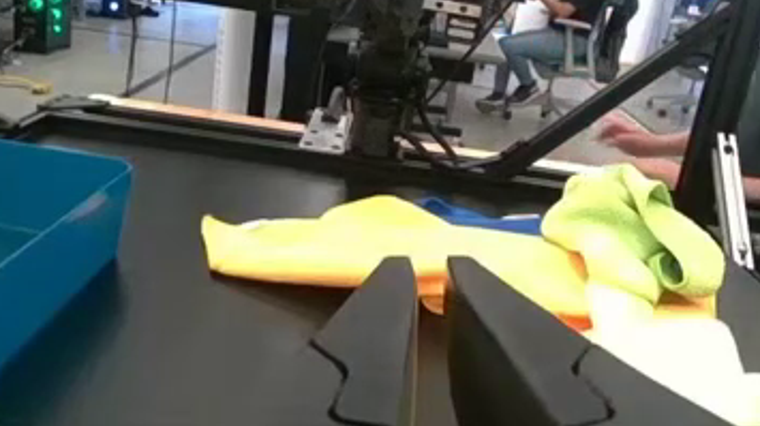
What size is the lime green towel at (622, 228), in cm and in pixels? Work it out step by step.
True size ≈ 13.4 cm
Edges: (570, 180), (698, 297)
Apparent size = √((698 − 570)² + (297 − 180)²) = 173 px
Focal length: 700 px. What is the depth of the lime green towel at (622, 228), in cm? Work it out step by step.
Depth = focal length × true size / apparent size = 700 × 13.4 / 173 = 54.2 cm
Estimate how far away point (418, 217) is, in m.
0.565
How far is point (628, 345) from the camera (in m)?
0.413
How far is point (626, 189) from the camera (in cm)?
53.3
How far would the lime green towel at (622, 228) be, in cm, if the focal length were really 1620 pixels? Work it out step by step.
Depth = focal length × true size / apparent size = 1620 × 13.4 / 173 = 125.5 cm
